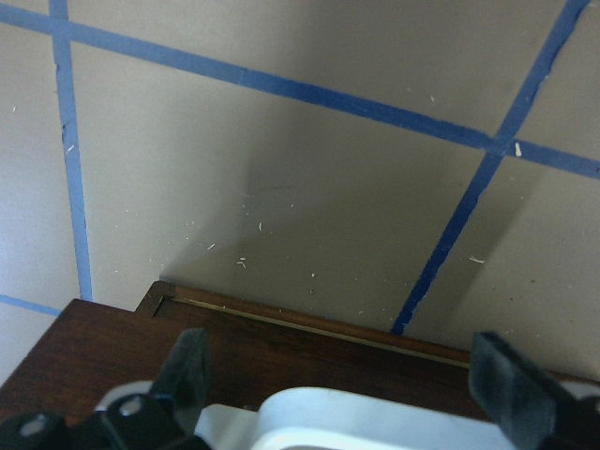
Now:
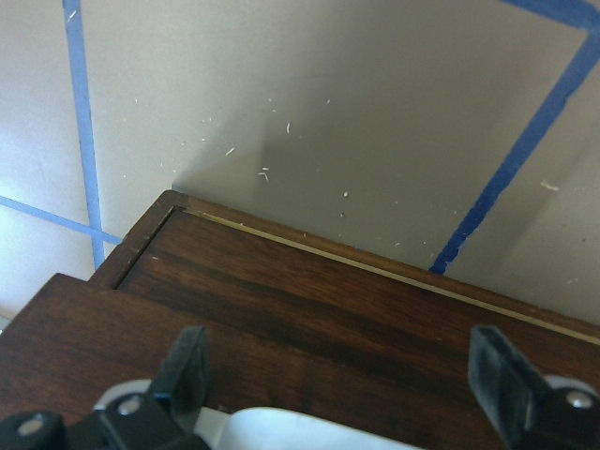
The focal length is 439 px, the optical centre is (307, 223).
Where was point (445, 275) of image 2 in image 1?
[404, 335]
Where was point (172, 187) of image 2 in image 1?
[161, 279]
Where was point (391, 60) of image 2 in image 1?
[339, 174]
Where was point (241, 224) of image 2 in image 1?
[224, 307]
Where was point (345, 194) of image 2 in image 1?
[312, 275]
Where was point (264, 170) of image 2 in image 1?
[242, 259]
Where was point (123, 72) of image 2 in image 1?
[115, 190]
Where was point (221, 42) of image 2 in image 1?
[200, 165]
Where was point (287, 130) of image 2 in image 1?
[259, 228]
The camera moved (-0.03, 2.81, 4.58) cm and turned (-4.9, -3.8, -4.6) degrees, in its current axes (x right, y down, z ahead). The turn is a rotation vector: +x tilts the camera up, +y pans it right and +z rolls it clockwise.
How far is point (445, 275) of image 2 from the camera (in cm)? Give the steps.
In image 1: (404, 335)
Lens distortion: small
Without the rotation = (404, 335) rotated by (4.9, 3.8, 4.6) degrees = (425, 306)
Shift in y = 306 − 275 = 31 px
Pixels from centre = 306 − 223 = 83 px
Depth = (focal length × move down − pixels from centre × move ahead) ÷ shift = (439 × 2.81 − 83 × 4.58) ÷ 31 = (1233.59 − 380.14) ÷ 31 = 853.45 ÷ 31 = 27.5 cm
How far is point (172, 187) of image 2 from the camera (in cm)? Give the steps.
In image 1: (161, 279)
Lens distortion: small
Without the rotation = (161, 279) rotated by (4.9, 3.8, 4.6) degrees = (191, 230)
Shift in y = 230 − 187 = 43 px
Pixels from centre = 230 − 223 = 7 px
Depth = (focal length × move down − pixels from centre × move ahead) ÷ shift = (439 × 2.81 − 7 × 4.58) ÷ 43 = (1233.59 − 32.06) ÷ 43 = 1201.53 ÷ 43 = 27.9 cm
